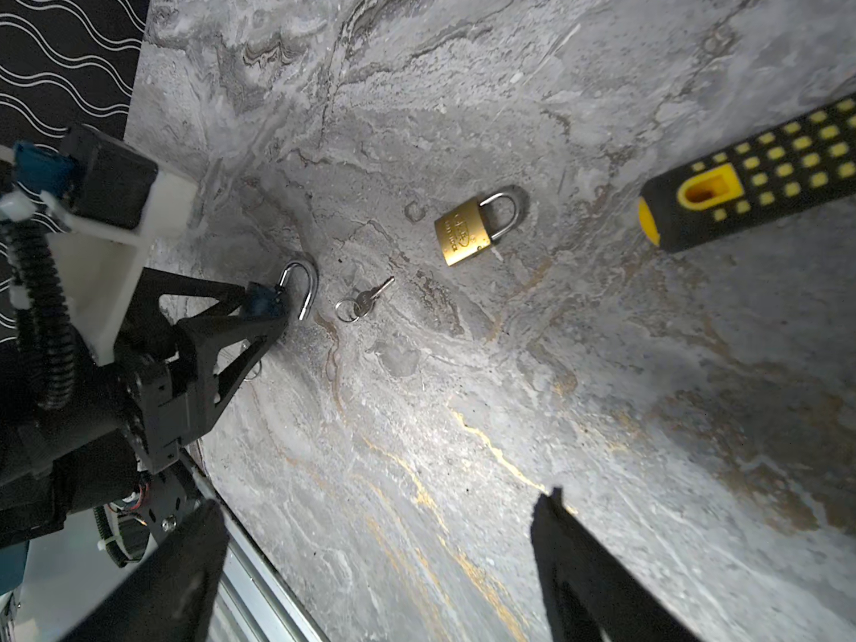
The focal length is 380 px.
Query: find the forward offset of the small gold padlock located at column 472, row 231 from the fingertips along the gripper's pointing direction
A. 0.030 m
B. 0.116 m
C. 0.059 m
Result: B. 0.116 m
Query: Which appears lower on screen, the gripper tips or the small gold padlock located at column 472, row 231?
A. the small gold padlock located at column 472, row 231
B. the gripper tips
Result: B. the gripper tips
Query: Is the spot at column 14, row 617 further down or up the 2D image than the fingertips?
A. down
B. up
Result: A. down
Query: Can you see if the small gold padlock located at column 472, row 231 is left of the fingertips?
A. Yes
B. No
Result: B. No
